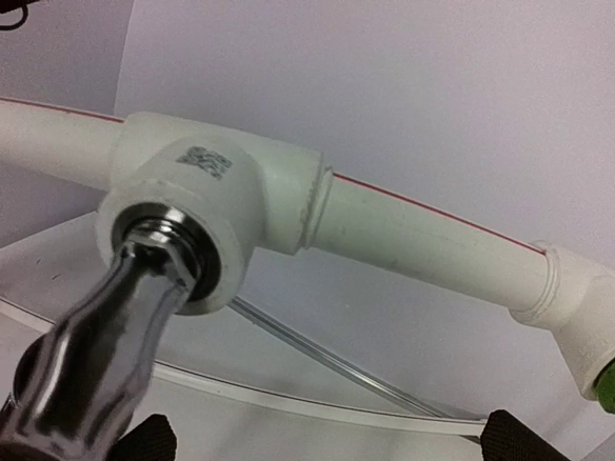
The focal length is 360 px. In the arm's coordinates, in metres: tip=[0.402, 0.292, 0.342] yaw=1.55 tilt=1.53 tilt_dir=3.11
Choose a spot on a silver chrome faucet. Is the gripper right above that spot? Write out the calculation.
Silver chrome faucet: pixel (90, 362)
Going straight down, the gripper lands: below the picture
Gap right in the picture ≈ -0.053 m
Gap up in the picture ≈ -0.025 m (measured in the arm's xy plane; from this camera angle, the point appears above the landing spot)
Picture right, in the arm's axes = (cos(yaw), sin(yaw)) = (cos(1.55), sin(1.55)) = (0.021, 1.000)
Picture up, in the arm's axes = (-sin(yaw), cos(yaw)) = (-1.000, 0.021)
Move = gap right · picture right + gap up · picture up = -0.053 · (0.021, 1.000) + (-0.025) · (-1.000, 0.021) = (0.024, -0.054) m
Goal = tip + move = (0.402, 0.292) + (0.024, -0.054) = (0.426, 0.238) m
Length of the move = √(0.024² + (-0.054)²) = 0.059 m
Lined up (within 0.02 m)? 0.059 ≥ 0.02, so no
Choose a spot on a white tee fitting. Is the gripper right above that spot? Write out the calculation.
White tee fitting: pixel (212, 206)
Going straight down, the gripper lands: below the picture
Gap right in the picture ≈ -0.044 m
Gap up in the picture ≈ 0.009 m
Picture right, in the arm's axes = (cos(yaw), sin(yaw)) = (cos(1.55), sin(1.55)) = (0.021, 1.000)
Picture up, in the arm's axes = (-sin(yaw), cos(yaw)) = (-1.000, 0.021)
Move = gap right · picture right + gap up · picture up = -0.044 · (0.021, 1.000) + 0.009 · (-1.000, 0.021) = (-0.010, -0.044) m
Goal = tip + move = (0.402, 0.292) + (-0.010, -0.044) = (0.392, 0.248) m
Length of the move = √((-0.010)² + (-0.044)²) = 0.045 m
Lined up (within 0.02 m)? 0.045 ≥ 0.02, so no
